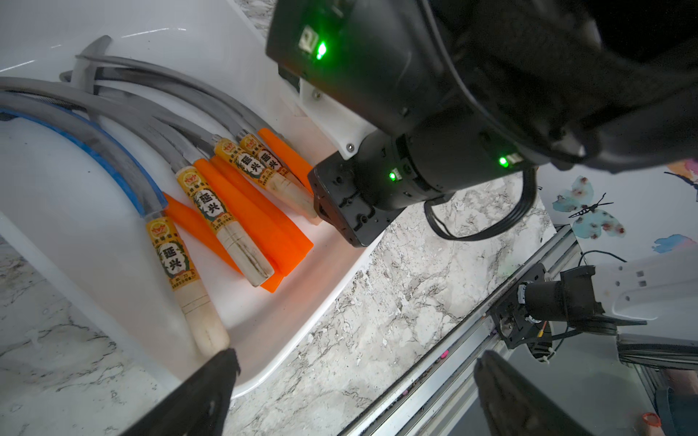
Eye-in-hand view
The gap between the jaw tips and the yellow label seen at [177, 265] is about 0.198 m.
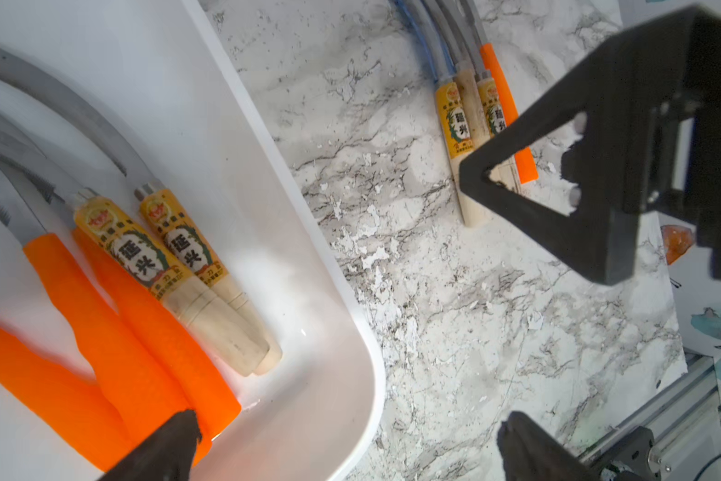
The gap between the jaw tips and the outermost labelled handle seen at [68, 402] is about 0.163 m.
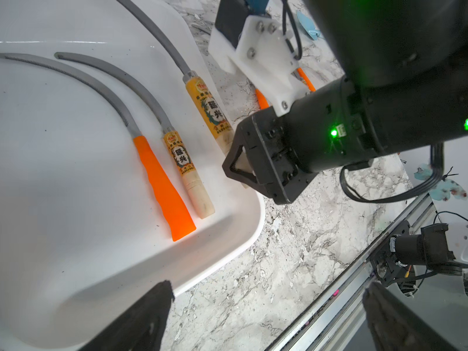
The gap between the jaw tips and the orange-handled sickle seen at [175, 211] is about 0.203 m.
